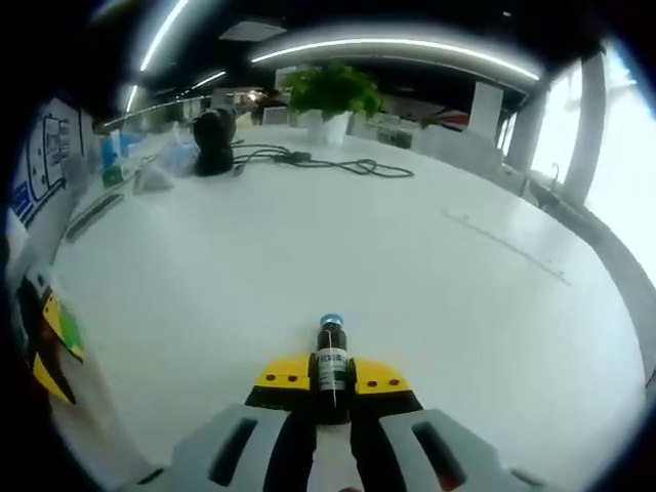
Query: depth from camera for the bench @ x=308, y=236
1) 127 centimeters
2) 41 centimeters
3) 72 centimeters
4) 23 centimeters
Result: 4) 23 centimeters
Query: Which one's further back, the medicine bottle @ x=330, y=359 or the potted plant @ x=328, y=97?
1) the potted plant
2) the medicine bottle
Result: 1) the potted plant
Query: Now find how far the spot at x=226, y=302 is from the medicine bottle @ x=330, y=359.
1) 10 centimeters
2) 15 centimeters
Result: 1) 10 centimeters
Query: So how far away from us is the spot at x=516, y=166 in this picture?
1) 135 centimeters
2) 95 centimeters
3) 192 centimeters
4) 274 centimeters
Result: 4) 274 centimeters
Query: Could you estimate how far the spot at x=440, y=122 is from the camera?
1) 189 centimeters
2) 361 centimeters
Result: 2) 361 centimeters
